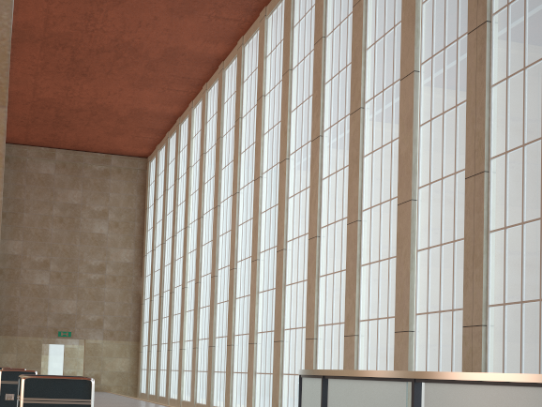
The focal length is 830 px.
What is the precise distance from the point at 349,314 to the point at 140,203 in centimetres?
3800

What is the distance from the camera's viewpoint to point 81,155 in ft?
198

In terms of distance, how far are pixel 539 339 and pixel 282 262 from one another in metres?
15.5

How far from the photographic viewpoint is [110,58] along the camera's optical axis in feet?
141

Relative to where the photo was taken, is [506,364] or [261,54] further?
[261,54]

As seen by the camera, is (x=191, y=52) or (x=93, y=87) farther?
(x=93, y=87)

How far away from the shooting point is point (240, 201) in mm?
38349

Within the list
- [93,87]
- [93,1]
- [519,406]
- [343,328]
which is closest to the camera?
[519,406]

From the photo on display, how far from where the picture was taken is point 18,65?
145 ft

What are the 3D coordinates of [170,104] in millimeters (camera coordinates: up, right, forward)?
(5780, -5976, 49906)

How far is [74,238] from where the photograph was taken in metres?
59.3

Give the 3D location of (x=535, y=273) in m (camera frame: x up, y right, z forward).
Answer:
(-1.46, 5.44, 17.41)

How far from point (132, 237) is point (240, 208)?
2416cm

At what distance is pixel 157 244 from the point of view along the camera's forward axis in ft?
186

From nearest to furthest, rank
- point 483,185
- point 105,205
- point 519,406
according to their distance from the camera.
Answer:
point 519,406 < point 483,185 < point 105,205

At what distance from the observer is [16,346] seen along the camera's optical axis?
5649cm

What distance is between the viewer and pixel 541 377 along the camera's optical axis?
7.74 metres

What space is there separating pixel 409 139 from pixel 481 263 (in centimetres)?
515

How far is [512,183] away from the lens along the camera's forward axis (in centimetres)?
1860

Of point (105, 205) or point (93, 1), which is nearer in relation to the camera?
point (93, 1)

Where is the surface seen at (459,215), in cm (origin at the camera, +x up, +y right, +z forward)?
(-31, 454, 2045)

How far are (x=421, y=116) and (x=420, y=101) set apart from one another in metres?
0.42

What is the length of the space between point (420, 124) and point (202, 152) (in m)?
24.1
